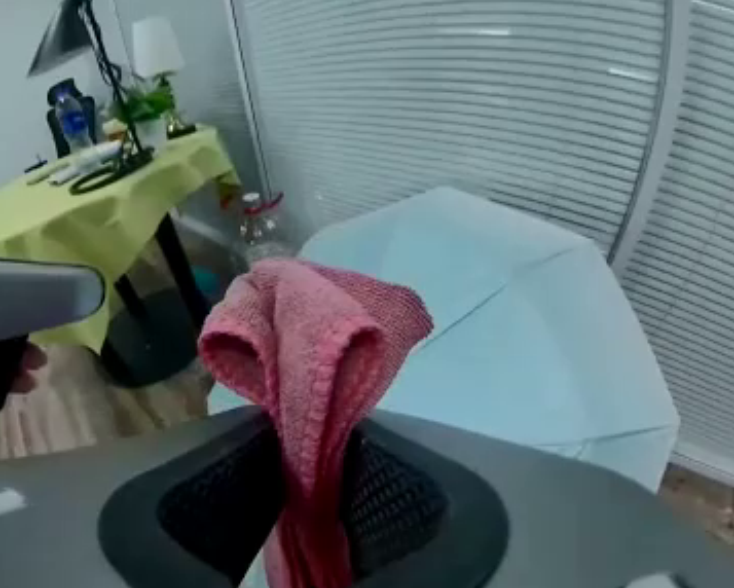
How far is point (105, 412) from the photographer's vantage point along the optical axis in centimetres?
88.7

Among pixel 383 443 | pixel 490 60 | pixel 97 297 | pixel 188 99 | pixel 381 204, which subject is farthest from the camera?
pixel 188 99

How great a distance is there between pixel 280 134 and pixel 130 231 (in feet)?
2.11

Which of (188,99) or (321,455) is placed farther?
(188,99)

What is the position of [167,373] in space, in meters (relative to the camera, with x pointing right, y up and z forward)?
(-0.742, -0.327, 1.036)

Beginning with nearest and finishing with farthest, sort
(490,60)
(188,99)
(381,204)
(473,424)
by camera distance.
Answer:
1. (473,424)
2. (490,60)
3. (381,204)
4. (188,99)

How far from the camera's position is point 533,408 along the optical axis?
377 millimetres

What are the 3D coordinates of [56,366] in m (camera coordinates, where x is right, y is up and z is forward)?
(-1.347, -0.392, 0.981)

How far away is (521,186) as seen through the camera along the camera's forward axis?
2.157 feet

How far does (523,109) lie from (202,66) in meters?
1.19

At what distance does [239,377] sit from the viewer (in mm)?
95

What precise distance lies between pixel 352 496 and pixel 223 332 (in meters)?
0.06

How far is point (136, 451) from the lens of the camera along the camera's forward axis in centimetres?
6.2

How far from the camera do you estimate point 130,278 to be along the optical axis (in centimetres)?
143.5

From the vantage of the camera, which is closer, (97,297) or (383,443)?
(383,443)

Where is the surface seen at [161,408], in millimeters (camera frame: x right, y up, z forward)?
(-700, -429, 937)

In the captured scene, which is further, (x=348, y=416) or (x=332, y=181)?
(x=332, y=181)

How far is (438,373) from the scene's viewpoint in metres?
0.42

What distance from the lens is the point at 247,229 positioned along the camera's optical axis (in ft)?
3.30

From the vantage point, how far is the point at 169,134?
0.77m

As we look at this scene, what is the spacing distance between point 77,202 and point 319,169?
2.326 ft

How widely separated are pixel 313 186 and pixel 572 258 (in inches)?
31.93

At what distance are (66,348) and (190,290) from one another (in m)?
0.74
